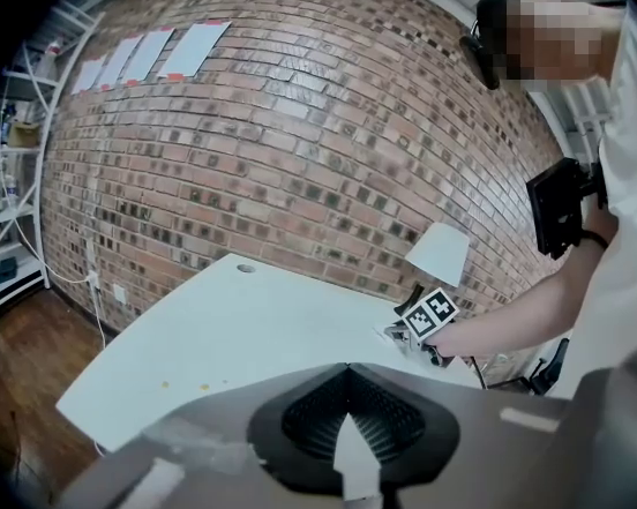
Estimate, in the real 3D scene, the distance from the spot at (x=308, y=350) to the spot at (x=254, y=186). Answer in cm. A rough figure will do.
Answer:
52 cm
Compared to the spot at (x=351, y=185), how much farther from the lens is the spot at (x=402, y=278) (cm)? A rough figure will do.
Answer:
9 cm
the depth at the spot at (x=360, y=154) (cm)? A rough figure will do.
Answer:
55 cm
